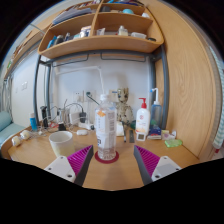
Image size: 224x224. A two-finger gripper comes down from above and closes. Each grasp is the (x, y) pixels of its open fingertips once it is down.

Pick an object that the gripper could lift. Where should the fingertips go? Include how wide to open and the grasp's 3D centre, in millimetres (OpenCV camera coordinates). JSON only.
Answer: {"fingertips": [[132, 137], [148, 139]], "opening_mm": 79, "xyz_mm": [134, 129, 392]}

